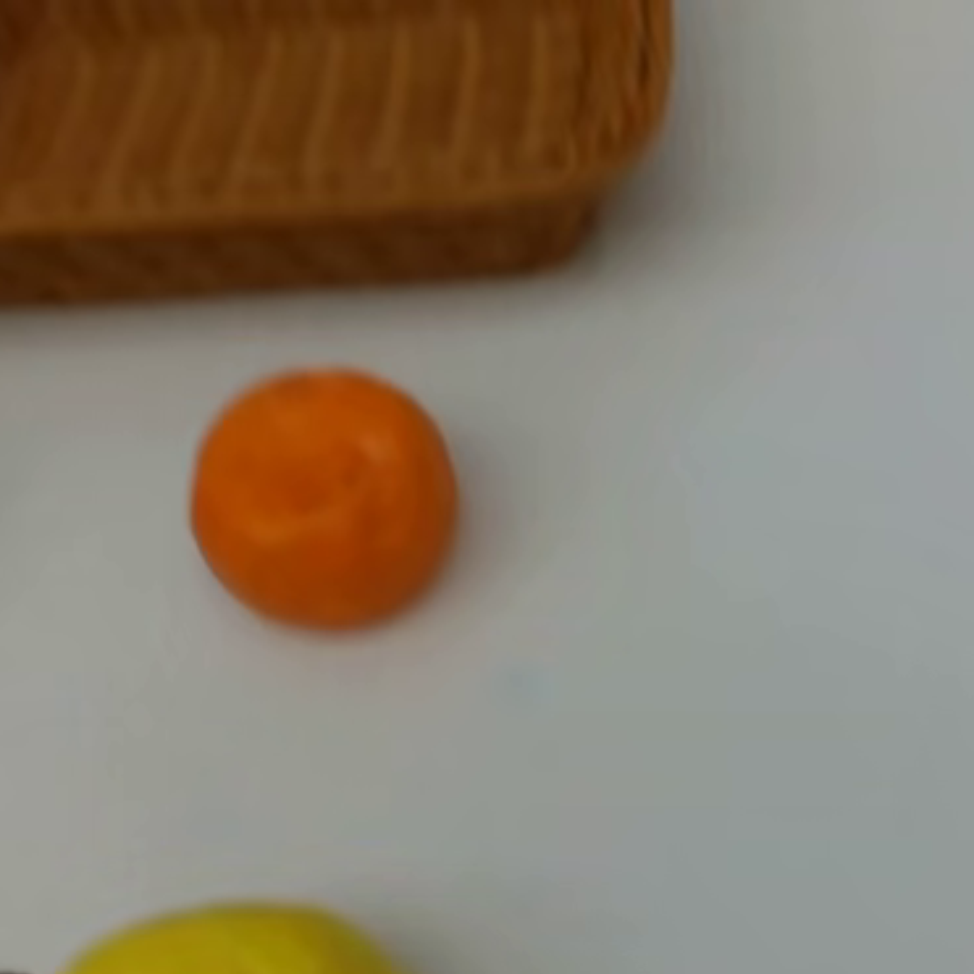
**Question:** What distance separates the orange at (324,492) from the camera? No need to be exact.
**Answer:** Approximately 41 centimetres.

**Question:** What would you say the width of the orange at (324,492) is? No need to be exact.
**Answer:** Approximately 7 centimetres.

